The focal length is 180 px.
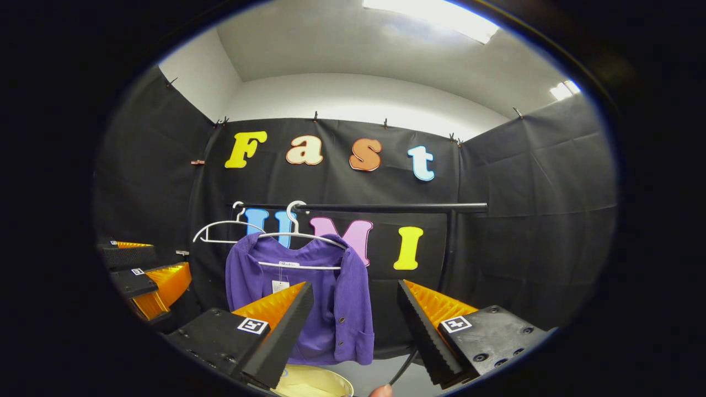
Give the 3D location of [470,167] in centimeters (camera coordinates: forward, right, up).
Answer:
(106.3, 85.5, 29.7)

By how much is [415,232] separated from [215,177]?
1358 mm

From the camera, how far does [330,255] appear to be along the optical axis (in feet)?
1.536

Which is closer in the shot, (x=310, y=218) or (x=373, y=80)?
(x=310, y=218)

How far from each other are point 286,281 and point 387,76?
2.411 metres

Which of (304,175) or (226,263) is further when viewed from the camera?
(304,175)

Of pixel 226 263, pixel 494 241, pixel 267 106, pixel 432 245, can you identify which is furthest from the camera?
pixel 267 106

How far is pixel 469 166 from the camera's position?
42.23 inches

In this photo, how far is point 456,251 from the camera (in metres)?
1.004

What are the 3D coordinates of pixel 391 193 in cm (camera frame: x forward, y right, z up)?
(105.2, 22.6, 6.3)

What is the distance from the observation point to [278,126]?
105.4cm

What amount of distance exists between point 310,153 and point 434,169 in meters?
0.846

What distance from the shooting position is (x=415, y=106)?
1.473 metres

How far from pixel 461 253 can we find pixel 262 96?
2.336 meters

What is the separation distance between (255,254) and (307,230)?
1.870 feet

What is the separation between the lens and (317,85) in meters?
1.429

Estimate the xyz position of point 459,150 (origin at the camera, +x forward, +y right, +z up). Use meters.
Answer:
(1.180, 0.846, 0.477)

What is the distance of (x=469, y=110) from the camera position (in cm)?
158.6

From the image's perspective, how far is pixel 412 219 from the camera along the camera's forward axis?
103.3cm

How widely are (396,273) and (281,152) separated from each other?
1.109 meters

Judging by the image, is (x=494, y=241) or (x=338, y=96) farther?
(x=338, y=96)

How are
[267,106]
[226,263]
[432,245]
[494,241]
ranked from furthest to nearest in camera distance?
[267,106] > [432,245] > [494,241] > [226,263]

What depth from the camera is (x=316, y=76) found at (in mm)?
1481
